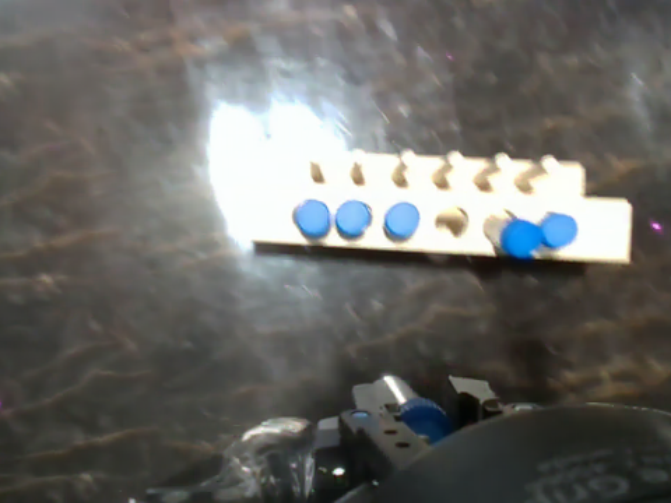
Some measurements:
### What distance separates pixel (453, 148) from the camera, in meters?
0.465

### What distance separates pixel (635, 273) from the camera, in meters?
0.471

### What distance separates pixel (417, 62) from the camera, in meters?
0.463

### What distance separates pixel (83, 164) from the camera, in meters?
0.453

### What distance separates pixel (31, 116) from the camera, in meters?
0.451

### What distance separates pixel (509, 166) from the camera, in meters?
0.450

